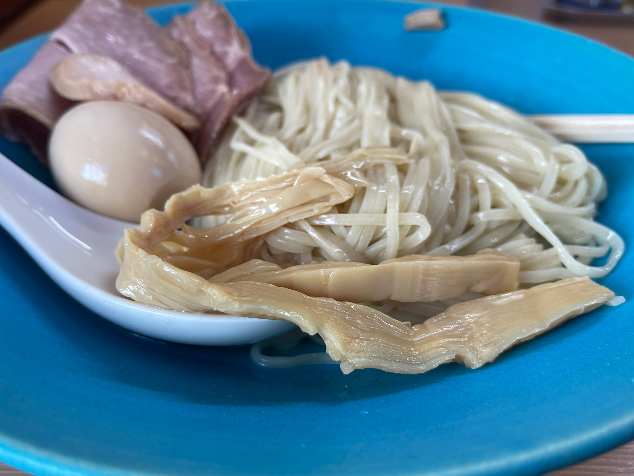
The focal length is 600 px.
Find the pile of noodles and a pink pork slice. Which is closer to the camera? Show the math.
Pile of noodles: pixel (438, 180), depth: about 20.4 cm
Pink pork slice: pixel (206, 85), depth: about 23.1 cm
Compare the depths: 20.4 < 23.1
Answer: pile of noodles
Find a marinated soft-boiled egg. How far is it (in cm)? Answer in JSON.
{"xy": [120, 158], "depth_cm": 19.4}
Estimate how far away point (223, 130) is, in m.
0.24
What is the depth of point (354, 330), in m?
0.16
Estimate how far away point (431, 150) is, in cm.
21.4
